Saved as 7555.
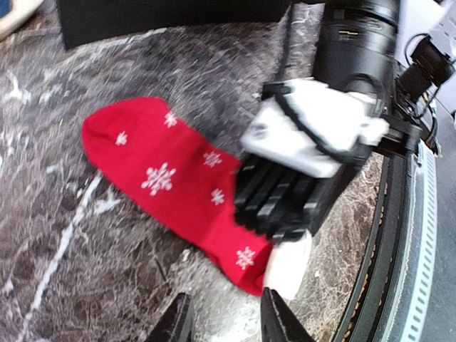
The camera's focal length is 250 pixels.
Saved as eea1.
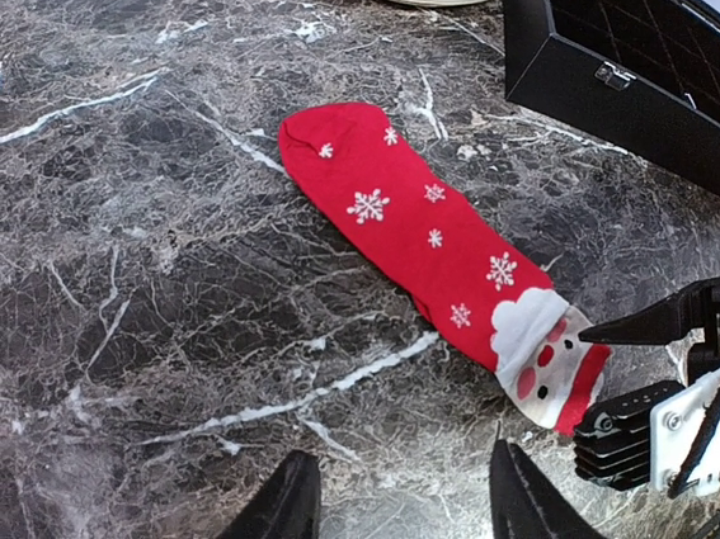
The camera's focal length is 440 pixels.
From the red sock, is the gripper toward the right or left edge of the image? left
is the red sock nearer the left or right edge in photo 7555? left
